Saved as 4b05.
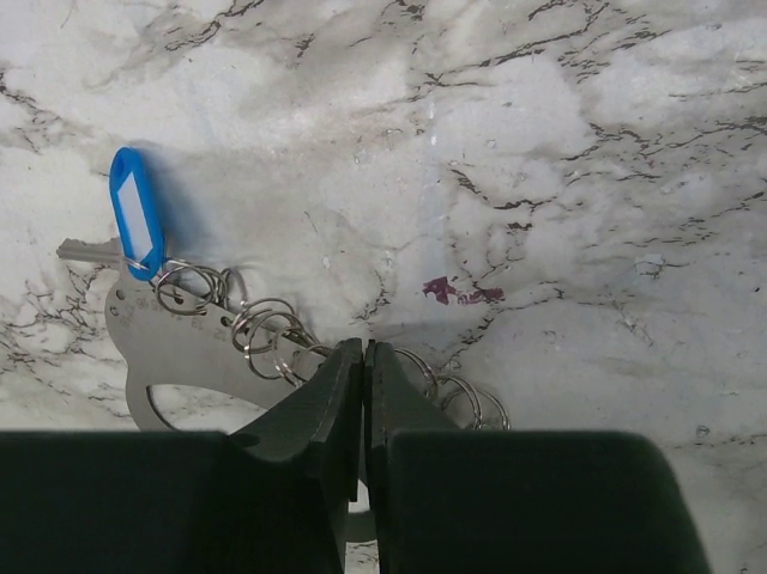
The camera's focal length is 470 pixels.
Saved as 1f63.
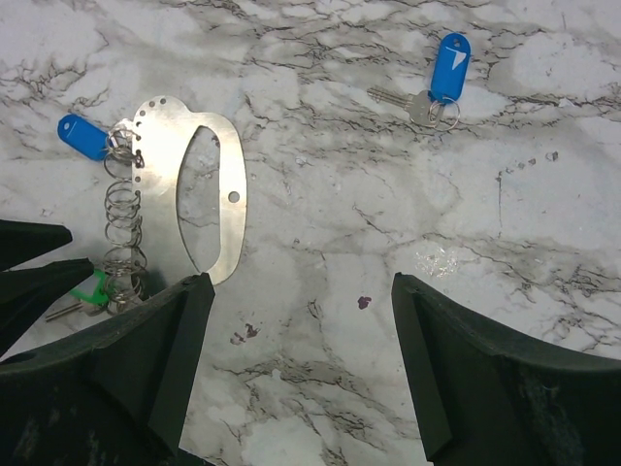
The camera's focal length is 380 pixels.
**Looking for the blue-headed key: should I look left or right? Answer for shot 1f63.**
Right

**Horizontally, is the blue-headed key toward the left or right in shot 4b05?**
Left

